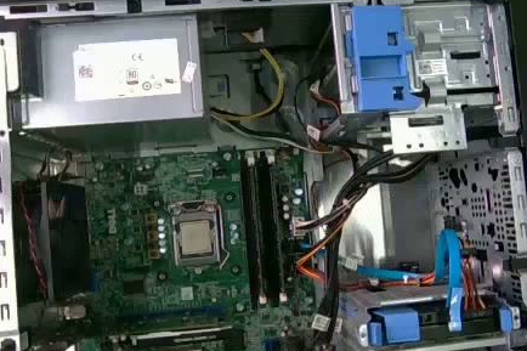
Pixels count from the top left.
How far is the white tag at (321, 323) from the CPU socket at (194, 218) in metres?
The distance separating the white tag at (321, 323) and the CPU socket at (194, 218) is roughly 0.166 m.
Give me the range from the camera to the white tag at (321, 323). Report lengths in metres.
Looking through the camera, the white tag at (321, 323) is about 0.430 m away.
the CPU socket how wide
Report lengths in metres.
Edge to edge, the CPU socket spans 0.047 m.
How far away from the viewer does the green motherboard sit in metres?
The image puts the green motherboard at a depth of 0.494 m.
